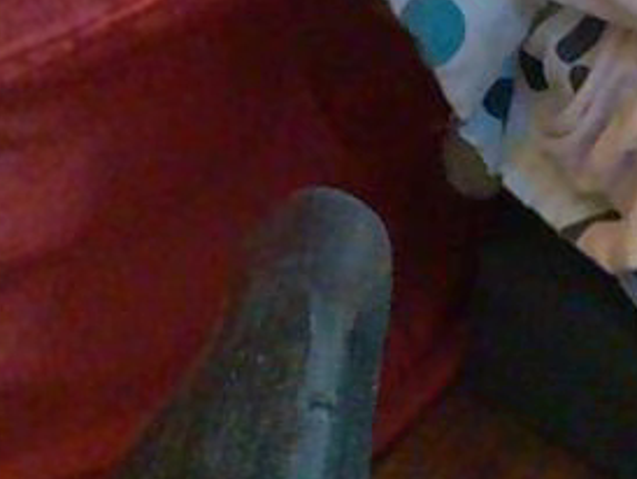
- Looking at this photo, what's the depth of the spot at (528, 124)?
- 38.5 centimeters.
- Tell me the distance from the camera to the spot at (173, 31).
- 34.4 centimeters.
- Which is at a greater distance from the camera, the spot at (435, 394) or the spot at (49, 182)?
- The spot at (435, 394).
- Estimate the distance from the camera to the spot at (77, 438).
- 46.2 centimeters.
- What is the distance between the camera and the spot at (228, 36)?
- 37.4 centimeters.
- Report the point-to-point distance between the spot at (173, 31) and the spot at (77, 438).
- 21.4 centimeters.
